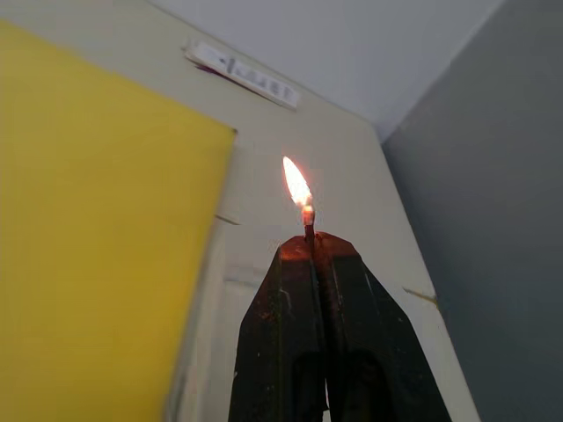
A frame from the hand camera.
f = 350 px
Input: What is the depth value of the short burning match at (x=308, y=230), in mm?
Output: About 96 millimeters
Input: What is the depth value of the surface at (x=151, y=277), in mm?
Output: About 197 millimeters
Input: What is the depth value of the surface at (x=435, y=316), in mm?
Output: About 338 millimeters
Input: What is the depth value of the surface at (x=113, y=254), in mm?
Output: About 195 millimeters
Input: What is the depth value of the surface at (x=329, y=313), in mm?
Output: About 70 millimeters
